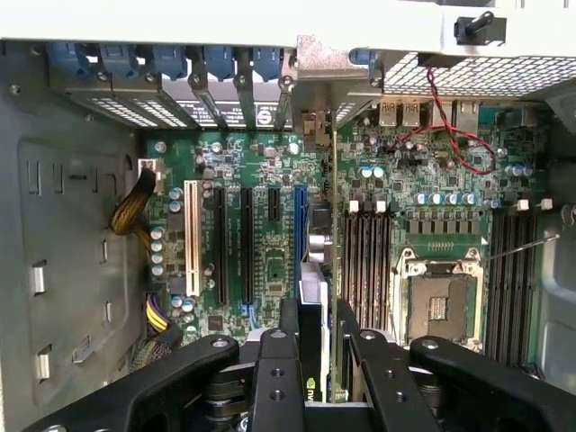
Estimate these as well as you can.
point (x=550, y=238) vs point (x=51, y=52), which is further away Point (x=550, y=238)
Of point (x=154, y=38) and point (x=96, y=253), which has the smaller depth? Point (x=154, y=38)
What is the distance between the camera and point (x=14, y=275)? ~13.6 cm
